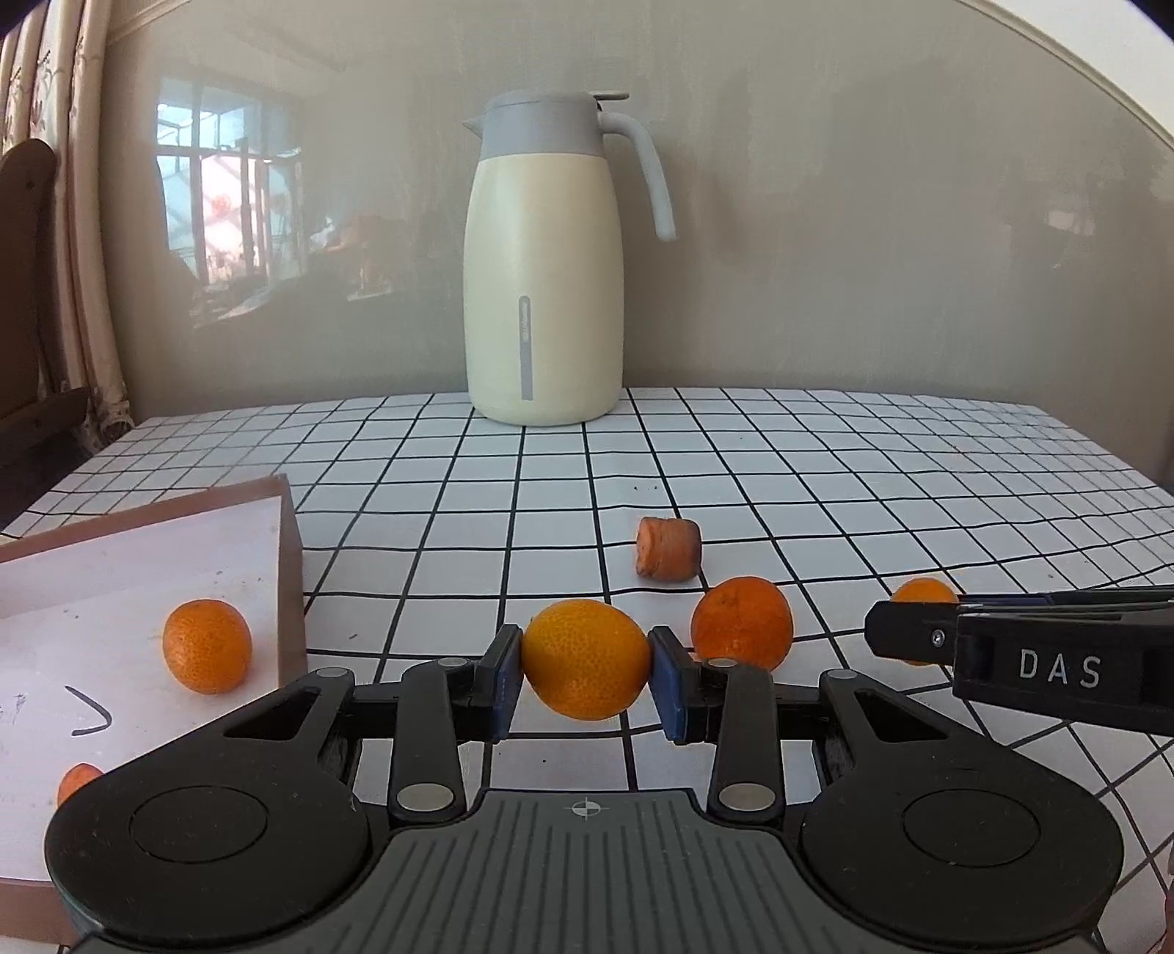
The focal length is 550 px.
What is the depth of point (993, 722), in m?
0.16
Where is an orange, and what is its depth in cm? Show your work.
Position in the image: (585, 654)
Edge pixels: (525, 630), (641, 688)
Size in the image = sqrt((641 - 525)^2 + (688 - 630)^2) = 130 px
Actual size: about 3.3 cm
Distance from the camera = focal length * actual size / size in the image = 550 * 3.3 / 130 = 14.0 cm
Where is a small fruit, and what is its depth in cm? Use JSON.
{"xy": [743, 621], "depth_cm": 18.3}
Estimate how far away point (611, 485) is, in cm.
34.3
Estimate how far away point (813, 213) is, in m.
0.47
